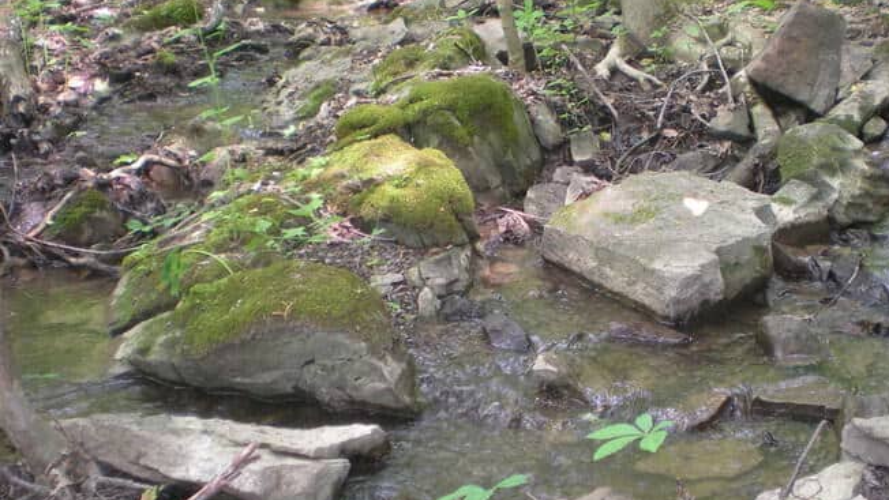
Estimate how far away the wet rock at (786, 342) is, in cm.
484.0
